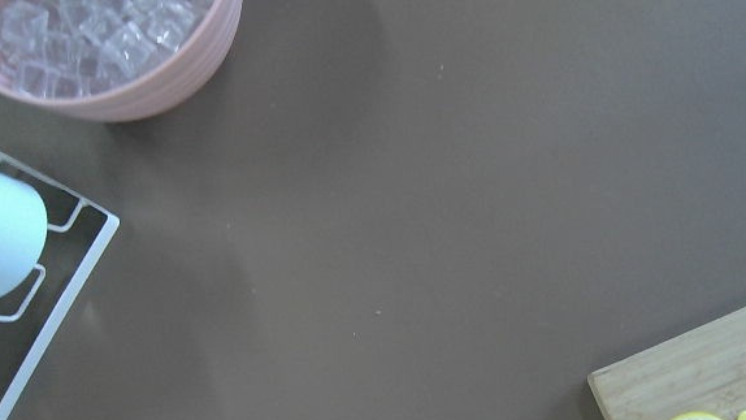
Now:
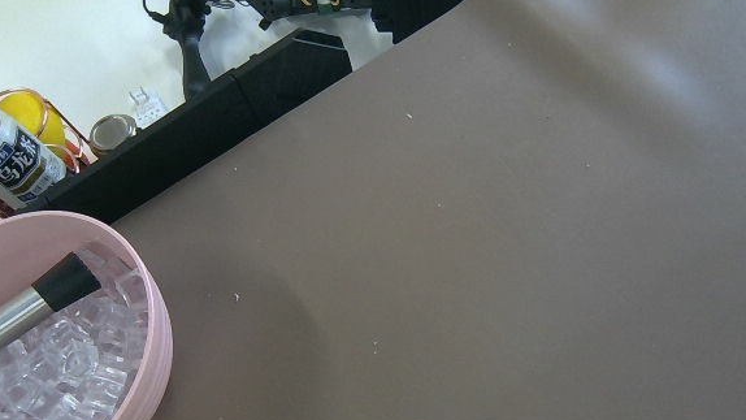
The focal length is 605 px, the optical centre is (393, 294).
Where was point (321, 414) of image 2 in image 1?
[373, 124]
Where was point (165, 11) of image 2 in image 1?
out of view
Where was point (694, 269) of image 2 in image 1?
out of view
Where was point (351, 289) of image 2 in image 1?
[430, 7]
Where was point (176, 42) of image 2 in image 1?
out of view
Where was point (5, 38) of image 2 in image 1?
out of view
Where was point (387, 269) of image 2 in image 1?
out of view
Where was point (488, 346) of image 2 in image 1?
[554, 98]
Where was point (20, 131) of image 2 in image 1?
out of view
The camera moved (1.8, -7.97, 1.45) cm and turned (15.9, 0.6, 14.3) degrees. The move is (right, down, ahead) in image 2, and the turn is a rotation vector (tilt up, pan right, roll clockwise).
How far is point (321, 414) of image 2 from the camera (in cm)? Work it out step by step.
Match in image 1: (373, 124)
Lens distortion: small
Corrected for the turn = (373, 124) rotated by (-15.9, -0.6, -14.3) degrees = (348, 305)
Parallax in y = 305 - 414 = -109 px
Pixels from centre = 305 - 294 = 11 px
Depth = (focal length * move down - pixels from centre * move ahead) / parallax = (605 * (-7.97) - 11 * 1.45) / (-109) = (-4821.85 - 15.95) / (-109) = -4837.8 / (-109) = 44.4 cm
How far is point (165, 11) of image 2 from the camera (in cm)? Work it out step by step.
Match in image 1: out of view, so can't triangulate
Depth ≈ 73.1 cm
